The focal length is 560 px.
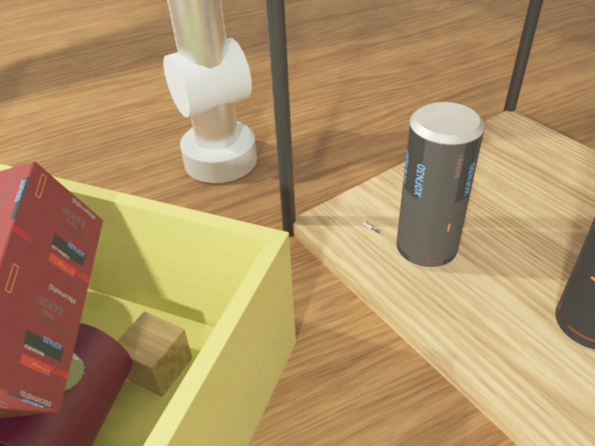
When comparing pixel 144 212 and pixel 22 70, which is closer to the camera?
pixel 144 212

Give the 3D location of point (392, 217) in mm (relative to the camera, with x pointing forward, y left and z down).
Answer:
(527, -89, -5)

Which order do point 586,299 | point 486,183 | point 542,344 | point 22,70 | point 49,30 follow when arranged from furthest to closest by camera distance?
point 49,30 → point 22,70 → point 486,183 → point 542,344 → point 586,299

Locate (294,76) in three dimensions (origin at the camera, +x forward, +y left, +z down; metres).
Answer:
(0.775, 0.005, -0.204)

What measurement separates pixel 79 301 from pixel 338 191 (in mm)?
312

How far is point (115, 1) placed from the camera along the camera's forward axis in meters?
1.009

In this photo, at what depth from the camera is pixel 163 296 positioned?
0.454 metres

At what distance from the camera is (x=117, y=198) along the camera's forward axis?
15.63 inches

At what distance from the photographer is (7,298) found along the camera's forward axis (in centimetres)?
28.5

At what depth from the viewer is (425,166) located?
40.7 centimetres

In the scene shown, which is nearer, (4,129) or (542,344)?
(542,344)

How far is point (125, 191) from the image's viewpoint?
59.7cm

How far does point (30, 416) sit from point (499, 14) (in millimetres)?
877

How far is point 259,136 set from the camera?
666mm

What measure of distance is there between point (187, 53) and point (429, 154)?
25.4 centimetres

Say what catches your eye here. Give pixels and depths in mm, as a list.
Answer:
- block (155, 352): 394 mm
- can (437, 182): 411 mm

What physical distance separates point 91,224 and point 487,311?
0.302 meters

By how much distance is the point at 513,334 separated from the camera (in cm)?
42.4
